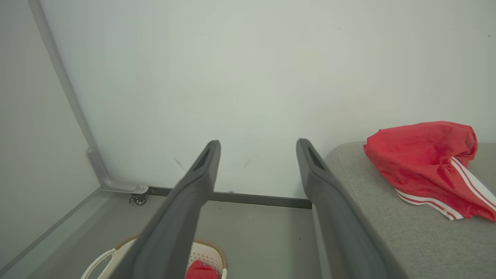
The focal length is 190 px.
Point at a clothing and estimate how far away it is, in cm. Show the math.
Location: (421, 153)
Edges: (429, 122), (429, 205)
Apparent size = 205 - 122 = 83 px
Actual size ≈ 13.4 cm
Depth = focal length × actual size / apparent size = 190 × 13.4 / 83 = 30.7 cm
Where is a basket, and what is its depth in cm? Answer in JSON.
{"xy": [207, 252], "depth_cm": 48.4}
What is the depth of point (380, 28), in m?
0.430
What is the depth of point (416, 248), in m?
0.239
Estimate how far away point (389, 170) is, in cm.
31.4
